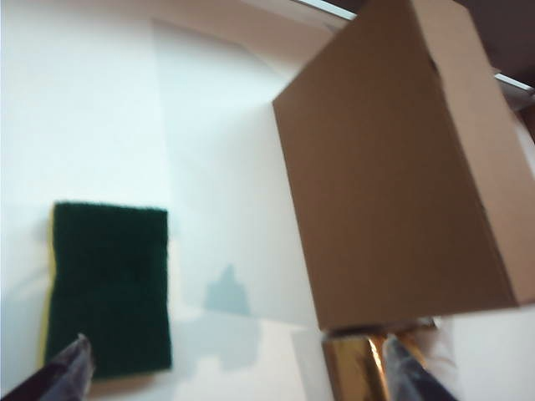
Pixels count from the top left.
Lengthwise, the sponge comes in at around 4 inches.
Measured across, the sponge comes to 3 inches.
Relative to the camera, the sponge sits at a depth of 9 inches.
